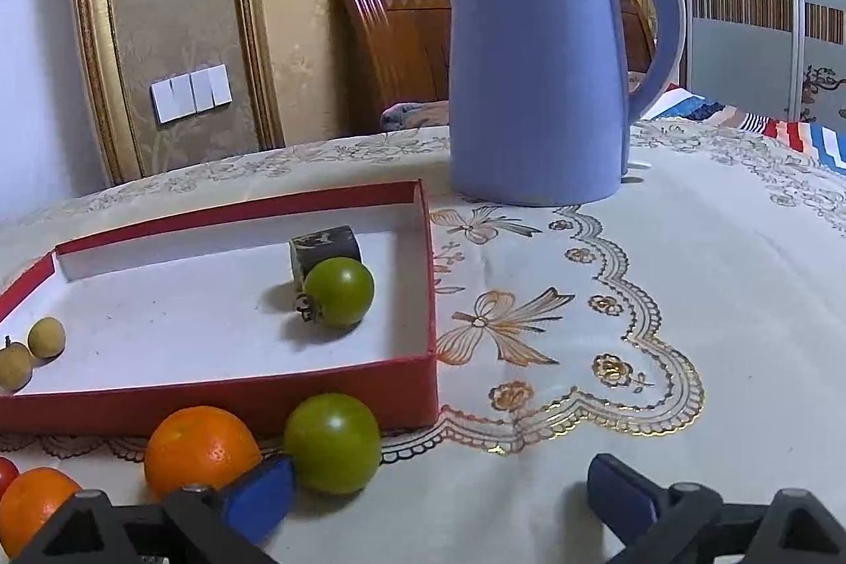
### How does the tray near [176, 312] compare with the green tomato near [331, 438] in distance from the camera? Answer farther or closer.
Farther

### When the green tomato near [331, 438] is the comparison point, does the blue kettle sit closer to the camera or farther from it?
Farther

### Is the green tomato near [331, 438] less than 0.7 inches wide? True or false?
False

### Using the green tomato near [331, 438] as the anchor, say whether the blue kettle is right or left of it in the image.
Right

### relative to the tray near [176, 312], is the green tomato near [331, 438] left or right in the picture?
Right

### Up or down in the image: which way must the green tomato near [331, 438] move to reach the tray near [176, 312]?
Up

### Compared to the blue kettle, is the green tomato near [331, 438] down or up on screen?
Down

